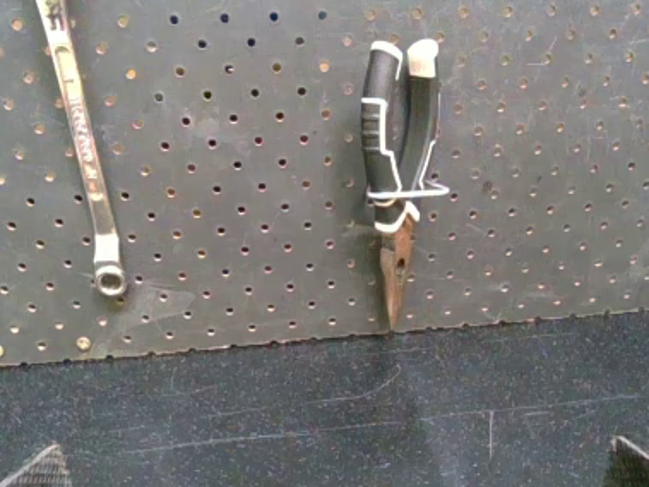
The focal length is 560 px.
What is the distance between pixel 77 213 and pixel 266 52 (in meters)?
0.14

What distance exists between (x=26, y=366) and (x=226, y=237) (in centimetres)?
15.2

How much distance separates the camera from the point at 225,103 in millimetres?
308

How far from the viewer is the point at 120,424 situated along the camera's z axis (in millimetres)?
300

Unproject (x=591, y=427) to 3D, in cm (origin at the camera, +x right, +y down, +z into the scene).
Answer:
(14.5, 10.0, 29.5)

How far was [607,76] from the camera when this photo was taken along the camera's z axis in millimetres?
332

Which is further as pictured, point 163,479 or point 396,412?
point 396,412

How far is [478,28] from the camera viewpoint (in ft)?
1.03

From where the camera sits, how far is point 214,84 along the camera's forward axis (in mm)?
305

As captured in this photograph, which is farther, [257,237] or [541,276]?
[541,276]

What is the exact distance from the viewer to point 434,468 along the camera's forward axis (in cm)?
27.3

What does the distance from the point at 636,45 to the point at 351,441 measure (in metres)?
0.28

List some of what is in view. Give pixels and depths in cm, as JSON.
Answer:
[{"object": "wrench", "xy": [81, 122], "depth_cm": 29.2}]

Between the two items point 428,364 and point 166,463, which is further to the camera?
point 428,364

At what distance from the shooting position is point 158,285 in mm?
338

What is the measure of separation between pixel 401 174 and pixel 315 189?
0.05 m

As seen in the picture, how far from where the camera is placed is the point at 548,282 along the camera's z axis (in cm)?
37.4

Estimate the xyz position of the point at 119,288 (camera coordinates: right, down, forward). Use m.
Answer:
(-0.121, 0.027, 0.327)
